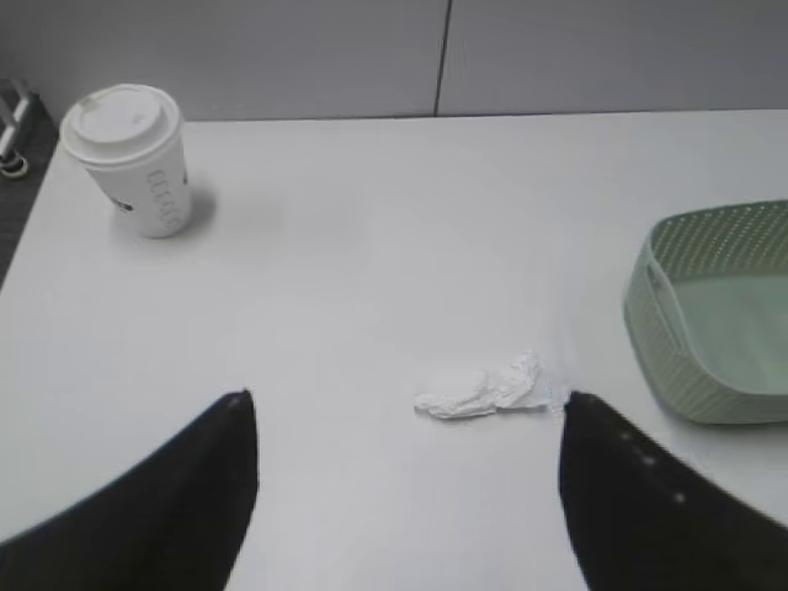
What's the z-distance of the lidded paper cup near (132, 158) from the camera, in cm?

Close to 45 cm.

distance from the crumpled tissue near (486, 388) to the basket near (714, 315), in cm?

They're about 21 cm apart.

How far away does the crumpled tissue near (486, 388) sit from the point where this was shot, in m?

0.46 m from the camera.

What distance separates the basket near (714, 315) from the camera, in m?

0.51 m, roughly.

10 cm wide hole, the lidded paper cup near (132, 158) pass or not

Yep

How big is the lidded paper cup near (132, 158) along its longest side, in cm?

It comes to about 13 cm.

